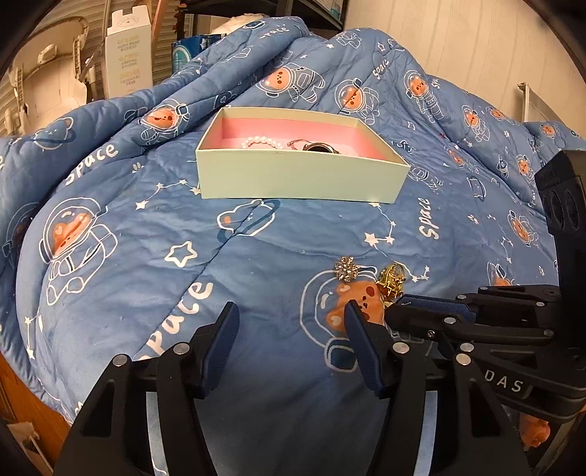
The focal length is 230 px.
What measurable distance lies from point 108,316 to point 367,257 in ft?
0.606

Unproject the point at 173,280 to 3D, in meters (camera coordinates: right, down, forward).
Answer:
(-0.075, 0.021, 0.126)

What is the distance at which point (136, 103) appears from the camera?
203mm

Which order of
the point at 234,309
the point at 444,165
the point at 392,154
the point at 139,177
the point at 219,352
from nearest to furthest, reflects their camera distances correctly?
the point at 219,352, the point at 234,309, the point at 139,177, the point at 392,154, the point at 444,165

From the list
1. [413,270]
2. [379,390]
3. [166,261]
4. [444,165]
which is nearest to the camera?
[379,390]

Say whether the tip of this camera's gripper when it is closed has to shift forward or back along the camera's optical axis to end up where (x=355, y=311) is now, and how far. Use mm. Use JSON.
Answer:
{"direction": "back", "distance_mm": 24}

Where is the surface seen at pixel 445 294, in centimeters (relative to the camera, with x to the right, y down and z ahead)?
(12.3, 3.9, 14.7)

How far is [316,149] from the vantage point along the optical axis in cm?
21.5

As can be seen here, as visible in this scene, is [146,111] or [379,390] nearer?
[379,390]

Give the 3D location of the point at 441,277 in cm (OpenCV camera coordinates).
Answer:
(12.6, 2.6, 15.9)

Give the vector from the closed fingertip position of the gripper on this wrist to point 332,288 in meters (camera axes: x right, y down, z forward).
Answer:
(0.026, -0.008, 0.011)

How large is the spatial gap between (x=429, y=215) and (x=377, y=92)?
0.303 m

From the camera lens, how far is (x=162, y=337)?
0.099m

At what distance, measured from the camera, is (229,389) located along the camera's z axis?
8.8 centimetres

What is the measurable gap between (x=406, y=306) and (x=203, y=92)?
14.05 inches

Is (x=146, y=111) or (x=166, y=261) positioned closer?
(x=166, y=261)

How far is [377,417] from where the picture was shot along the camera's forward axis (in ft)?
0.272

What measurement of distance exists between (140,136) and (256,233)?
20.6 centimetres

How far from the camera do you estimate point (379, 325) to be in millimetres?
92

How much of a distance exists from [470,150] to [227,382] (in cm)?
66.5

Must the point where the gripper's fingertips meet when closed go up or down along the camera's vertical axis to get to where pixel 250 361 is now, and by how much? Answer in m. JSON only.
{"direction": "down", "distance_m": 0.023}

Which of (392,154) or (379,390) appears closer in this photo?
(379,390)

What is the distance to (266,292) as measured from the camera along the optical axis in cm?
13.3

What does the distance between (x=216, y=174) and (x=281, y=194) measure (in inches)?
2.39

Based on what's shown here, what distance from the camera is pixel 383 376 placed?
6.4 cm

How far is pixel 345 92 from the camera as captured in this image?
1.096 feet

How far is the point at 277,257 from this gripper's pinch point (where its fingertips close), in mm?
37
